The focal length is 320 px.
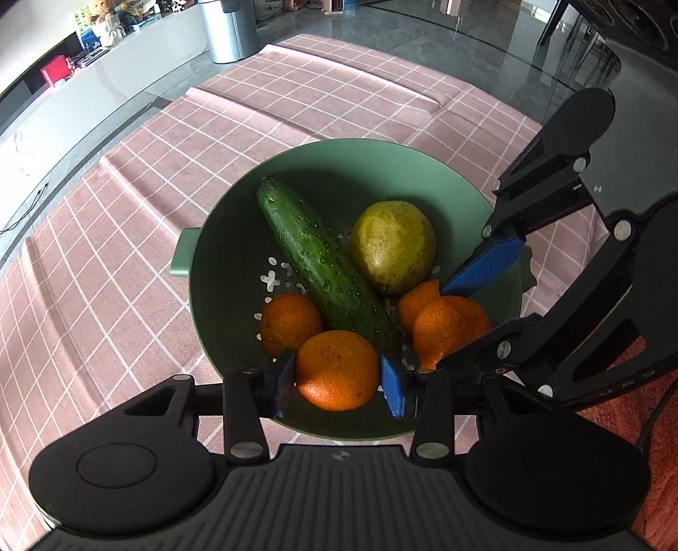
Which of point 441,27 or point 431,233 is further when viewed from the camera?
point 441,27

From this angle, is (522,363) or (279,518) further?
(522,363)

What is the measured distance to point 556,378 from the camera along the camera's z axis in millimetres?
79

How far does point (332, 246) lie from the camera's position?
20.1cm

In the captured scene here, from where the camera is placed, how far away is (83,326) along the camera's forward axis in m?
0.233

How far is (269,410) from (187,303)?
18.1 cm

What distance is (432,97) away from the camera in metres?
0.372

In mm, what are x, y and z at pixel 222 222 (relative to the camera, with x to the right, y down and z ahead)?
(-76, -39, 191)

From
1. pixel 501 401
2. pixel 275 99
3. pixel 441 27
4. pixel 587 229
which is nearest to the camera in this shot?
pixel 501 401

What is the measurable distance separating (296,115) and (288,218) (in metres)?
0.225

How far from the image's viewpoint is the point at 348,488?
4.8 centimetres

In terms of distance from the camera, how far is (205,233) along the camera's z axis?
18.1cm

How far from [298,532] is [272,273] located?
0.224m

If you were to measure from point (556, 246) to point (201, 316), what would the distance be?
0.328 metres

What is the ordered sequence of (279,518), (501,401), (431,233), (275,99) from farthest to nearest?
1. (275,99)
2. (431,233)
3. (501,401)
4. (279,518)

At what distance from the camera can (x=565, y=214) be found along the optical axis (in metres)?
0.114

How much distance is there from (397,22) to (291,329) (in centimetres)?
209.9

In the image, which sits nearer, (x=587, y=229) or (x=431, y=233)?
(x=431, y=233)

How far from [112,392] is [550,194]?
1.082 feet

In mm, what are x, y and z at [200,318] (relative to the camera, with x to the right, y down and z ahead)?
(-76, 19, 160)

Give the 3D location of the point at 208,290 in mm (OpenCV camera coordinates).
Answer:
(-79, 4, 176)

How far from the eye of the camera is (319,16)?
1.466 meters

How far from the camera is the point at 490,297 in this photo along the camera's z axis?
18.1 centimetres
